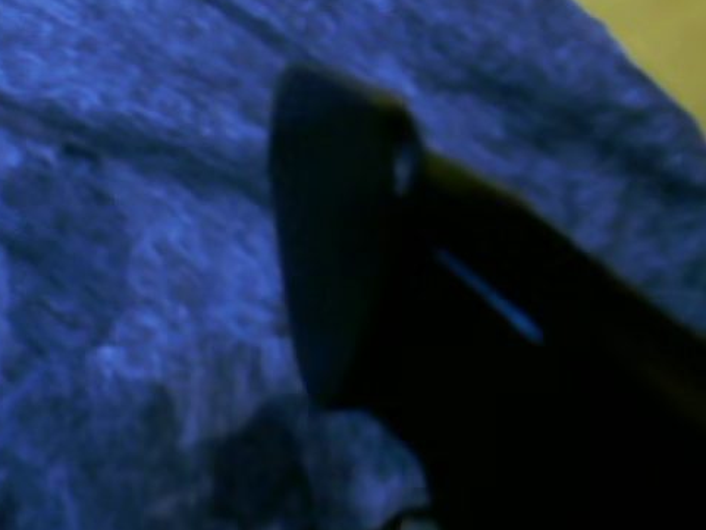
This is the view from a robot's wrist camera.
Q1. Estimate the real-world distance between the T-shirt located at x=93, y=9 and the spot at x=115, y=385. Give it in cm. A rough figure will do. Say it as you would aloud.
A1. eight centimetres

Q2. Is the separation between the T-shirt located at x=93, y=9 and the camera under 7 centimetres? Return a boolean.
A2. false

Q3. which is deeper the spot at x=680, y=56 or the spot at x=65, y=389
A3. the spot at x=680, y=56

Q4. Looking at this photo, what's the depth of the spot at x=355, y=219, in cm? A rough figure will do. Say it as you would aloud.
A4. nine centimetres

Q5. Give the 3D distance separating the spot at x=355, y=219 and the spot at x=157, y=319. Give it in cm. A rough figure will do. Say it as you would aloud.
A5. nine centimetres

Q6. What's the range from the camera to the spot at x=157, y=319, in cm? A rough figure will do. Say it as you would aloud.
A6. seventeen centimetres

Q7. Need depth of the spot at x=220, y=491 from the camera. Give it in cm. A rough figure will do. Say it as you would aloud.
A7. seventeen centimetres

Q8. Tell me how far into the scene the spot at x=115, y=385 sits, measured from the camera. Give it in cm. A rough figure will do. Say it as you would aloud.
A8. sixteen centimetres

